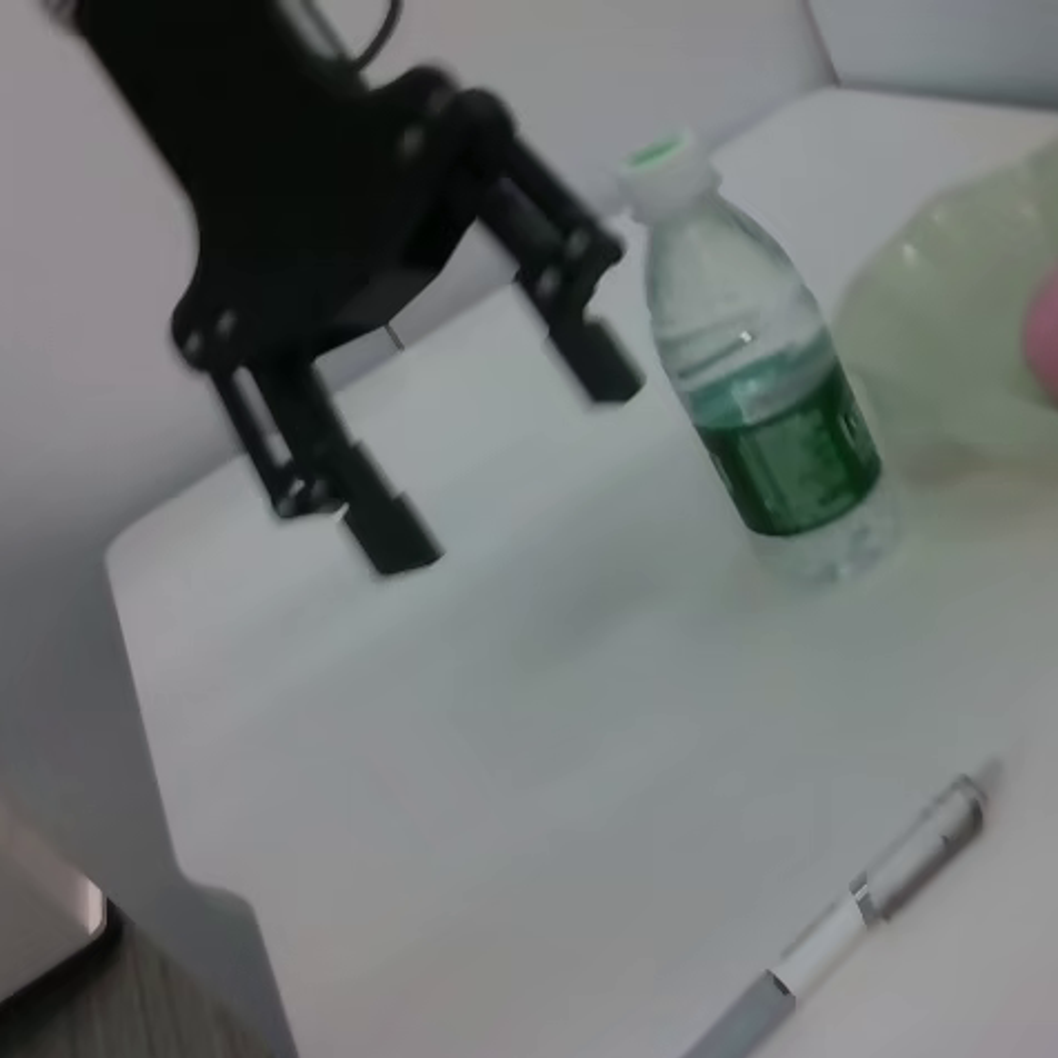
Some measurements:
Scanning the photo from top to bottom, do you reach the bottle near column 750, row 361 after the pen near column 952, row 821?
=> no
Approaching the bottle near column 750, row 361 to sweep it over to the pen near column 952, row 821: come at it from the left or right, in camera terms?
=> left
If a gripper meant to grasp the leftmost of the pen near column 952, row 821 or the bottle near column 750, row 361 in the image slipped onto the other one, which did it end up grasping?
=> the pen
